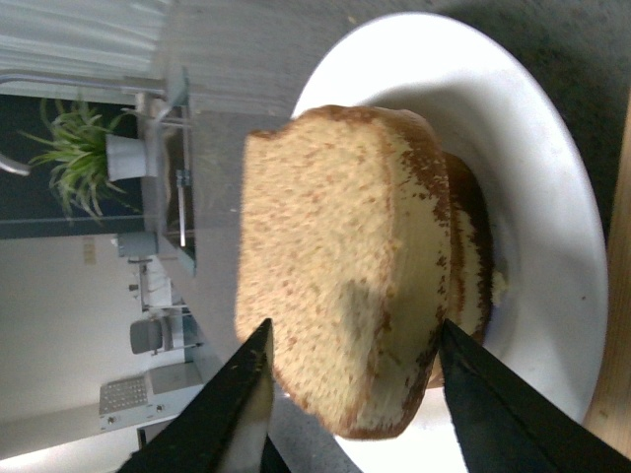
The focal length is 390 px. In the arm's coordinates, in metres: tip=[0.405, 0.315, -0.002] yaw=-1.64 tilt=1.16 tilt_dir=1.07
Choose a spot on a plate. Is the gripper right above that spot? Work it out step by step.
Plate: pixel (432, 66)
Going straight down, the gripper lands at: (362, 326)
Gap right in the image ≈ -0.023 m (as if seen from straight overhead; perspective puts the point's pixel right of the landing spot)
Gap up in the image ≈ 0.078 m
Image right, in the arm's axes = (cos(yaw), sin(yaw)) = (cos(-1.64), sin(-1.64)) = (-0.069, -0.998)
Image up, in the arm's axes = (-sin(yaw), cos(yaw)) = (0.998, -0.069)
Move = gap right × image right + gap up × image up = -0.023 × (-0.069, -0.998) + 0.078 × (0.998, -0.069) = (0.079, 0.018) m
Goal = tip + move = (0.405, 0.315) + (0.079, 0.018) = (0.484, 0.333) m
Length of the move = √(0.079² + 0.018²) = 0.081 m
Lined up (within 0.02 m)? 0.081 ≥ 0.02, so no
